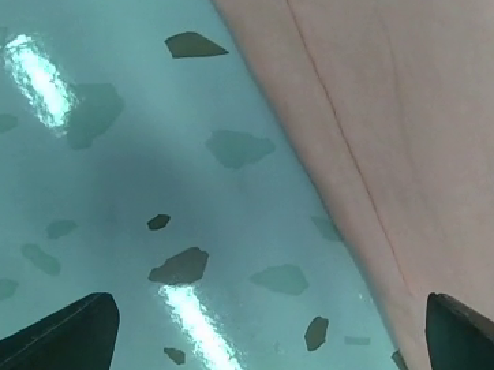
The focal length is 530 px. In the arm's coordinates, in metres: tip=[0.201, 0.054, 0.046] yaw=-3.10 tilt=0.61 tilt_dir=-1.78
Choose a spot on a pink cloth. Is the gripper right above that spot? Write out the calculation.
Pink cloth: at (490, 64)
Going straight down, the gripper lands at: (254, 261)
Offset right in the picture ≈ 0.082 m
Offset up in the picture ≈ 0.067 m
Picture right, in the arm's axes = (cos(yaw), sin(yaw)) = (cos(-3.10), sin(-3.10)) = (-0.999, -0.042)
Picture up, in the arm's axes = (-sin(yaw), cos(yaw)) = (0.042, -0.999)
Move = offset right * picture right + offset up * picture up = 0.082 * (-0.999, -0.042) + 0.067 * (0.042, -0.999) = (-0.079, -0.070) m
New position = tip + move = (0.201, 0.054) + (-0.079, -0.070) = (0.122, -0.016) m
Distance to move = sqrt((-0.079)^2 + (-0.070)^2) = 0.106 m
Lined up (within 0.02 m)? 0.106 >= 0.02, so no
